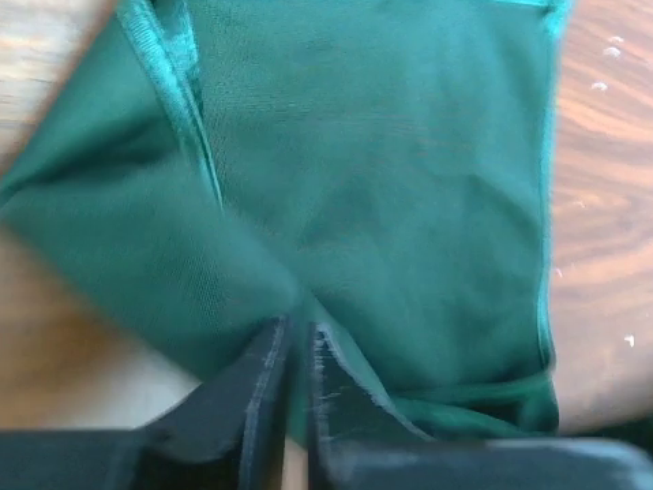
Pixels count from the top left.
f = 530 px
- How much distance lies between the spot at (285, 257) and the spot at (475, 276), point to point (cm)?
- 9.5 centimetres
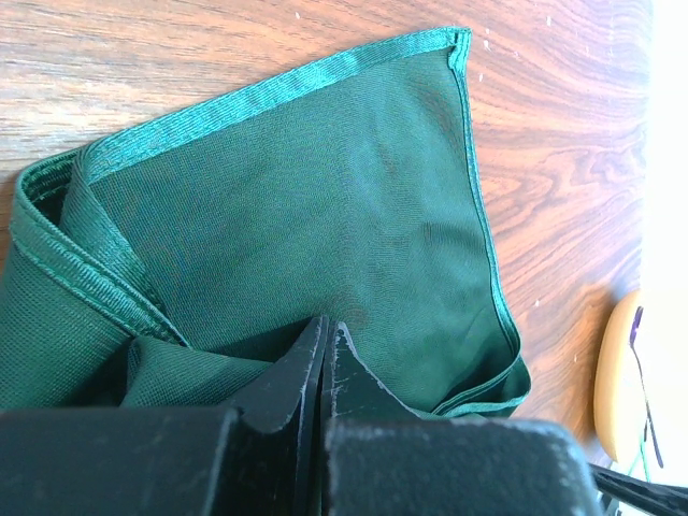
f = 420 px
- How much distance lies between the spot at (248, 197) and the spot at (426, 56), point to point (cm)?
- 11.0 centimetres
